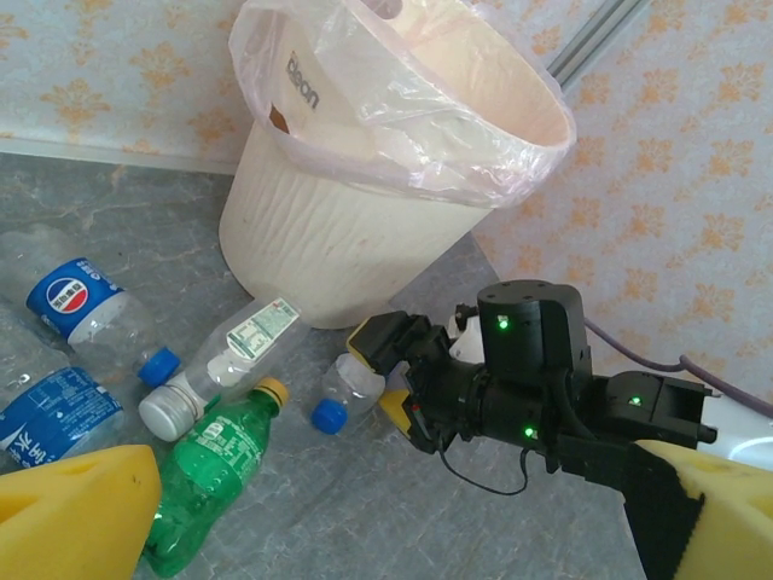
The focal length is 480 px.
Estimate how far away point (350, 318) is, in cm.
53.2
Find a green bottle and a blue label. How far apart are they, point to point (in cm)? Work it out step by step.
Green bottle: at (210, 465), depth ~ 33.5 cm
Blue label: at (46, 419), depth ~ 29.4 cm
Gap in the image plane ~ 9.8 cm
Depth gap = 33.5 - 29.4 = 4.1 cm
Total distance = sqrt(gap in the image plane**2 + depth gap**2) = sqrt(9.8**2 + 4.1**2) = 10.6 cm
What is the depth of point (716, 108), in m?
0.615
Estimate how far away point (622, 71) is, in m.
0.698
